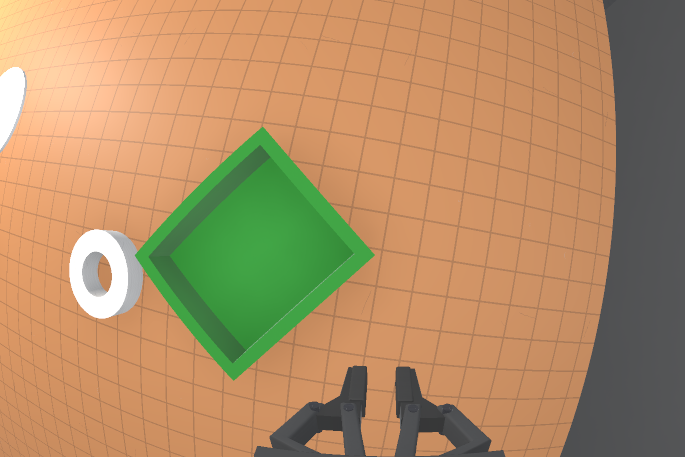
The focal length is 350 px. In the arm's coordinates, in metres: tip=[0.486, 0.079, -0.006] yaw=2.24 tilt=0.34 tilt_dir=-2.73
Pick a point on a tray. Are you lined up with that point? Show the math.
Tray: pixel (251, 254)
Spot straight below the gripper: (375, 348)
Offset right in the image ≈ -0.080 m
Offset up in the image ≈ 0.060 m
Image right, in the arm's axes = (cos(yaw), sin(yaw)) = (cos(2.24), sin(2.24)) = (-0.620, 0.784)
Image up, in the arm's axes = (-sin(yaw), cos(yaw)) = (-0.784, -0.620)
Move = offset right × image right + offset up × image up = -0.080 × (-0.620, 0.784) + 0.060 × (-0.784, -0.620) = (0.003, -0.100) m
New position = tip + move = (0.486, 0.079) + (0.003, -0.100) = (0.489, -0.021) m
Length of the move = √(0.003² + (-0.100)²) = 0.100 m
Lined up (within 0.02 m)? 0.100 ≥ 0.02, so no
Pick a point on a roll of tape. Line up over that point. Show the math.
Roll of tape: pixel (121, 268)
Spot straight below the gripper: (375, 348)
Offset right in the image ≈ -0.174 m
Offset up in the image ≈ 0.048 m
Image right, in the arm's axes = (cos(yaw), sin(yaw)) = (cos(2.24), sin(2.24)) = (-0.620, 0.784)
Image up, in the arm's axes = (-sin(yaw), cos(yaw)) = (-0.784, -0.620)
Move = offset right × image right + offset up × image up = -0.174 × (-0.620, 0.784) + 0.048 × (-0.784, -0.620) = (0.070, -0.166) m
New position = tip + move = (0.486, 0.079) + (0.070, -0.166) = (0.556, -0.087) m
Length of the move = √(0.070² + (-0.166)²) = 0.180 m
Lined up before the move (within 0.02 m)? 0.180 ≥ 0.02, so no
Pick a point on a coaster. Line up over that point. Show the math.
Coaster: pixel (16, 116)
Spot straight below the gripper: (375, 348)
Offset right in the image ≈ -0.364 m
Offset up in the image ≈ 0.186 m
Image right, in the arm's axes = (cos(yaw), sin(yaw)) = (cos(2.24), sin(2.24)) = (-0.620, 0.784)
Image up, in the arm's axes = (-sin(yaw), cos(yaw)) = (-0.784, -0.620)
Move = offset right × image right + offset up × image up = -0.364 × (-0.620, 0.784) + 0.186 × (-0.784, -0.620) = (0.080, -0.401) m
New position = tip + move = (0.486, 0.079) + (0.080, -0.401) = (0.566, -0.322) m
Length of the move = √(0.080² + (-0.401)²) = 0.409 m
Lined up before the move (within 0.02 m)? 0.409 ≥ 0.02, so no
